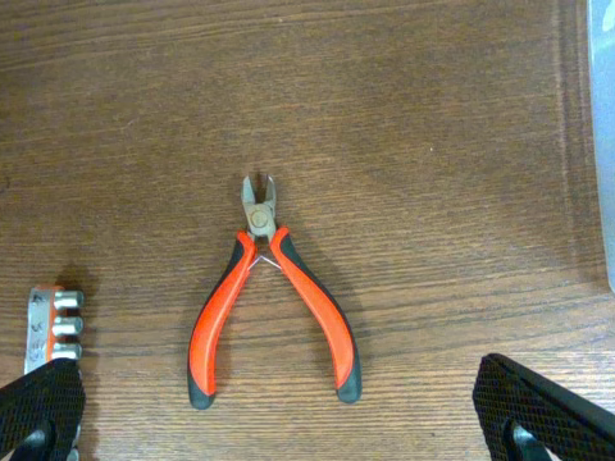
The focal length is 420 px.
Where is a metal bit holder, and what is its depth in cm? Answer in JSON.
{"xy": [54, 302], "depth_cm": 19.7}
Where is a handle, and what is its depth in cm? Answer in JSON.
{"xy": [324, 307], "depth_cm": 18.0}
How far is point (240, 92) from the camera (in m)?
0.21
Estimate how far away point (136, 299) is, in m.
0.21
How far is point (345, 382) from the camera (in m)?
0.17
